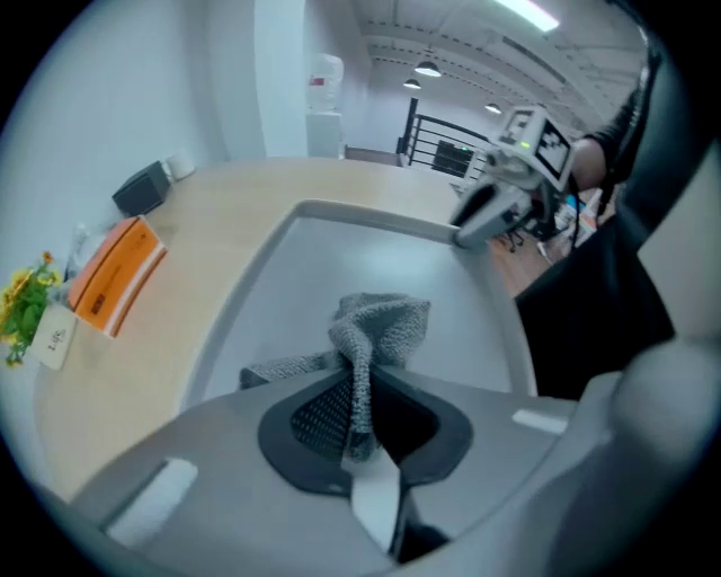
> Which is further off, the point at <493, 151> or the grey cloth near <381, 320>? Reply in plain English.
Farther: the point at <493, 151>
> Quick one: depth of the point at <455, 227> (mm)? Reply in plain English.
I'd estimate 206 millimeters.
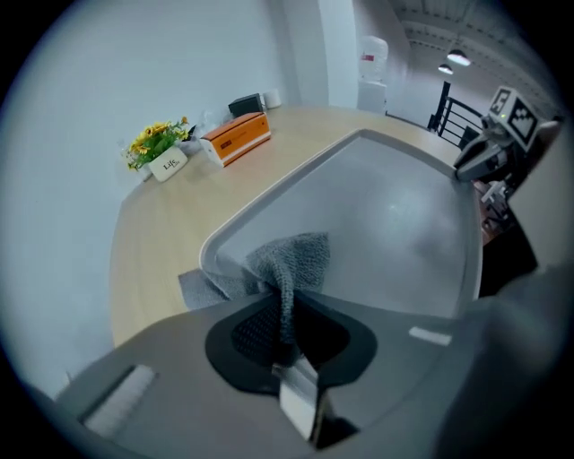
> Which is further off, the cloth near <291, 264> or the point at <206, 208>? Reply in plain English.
Farther: the point at <206, 208>
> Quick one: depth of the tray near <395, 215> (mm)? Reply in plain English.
I'd estimate 138 millimeters.
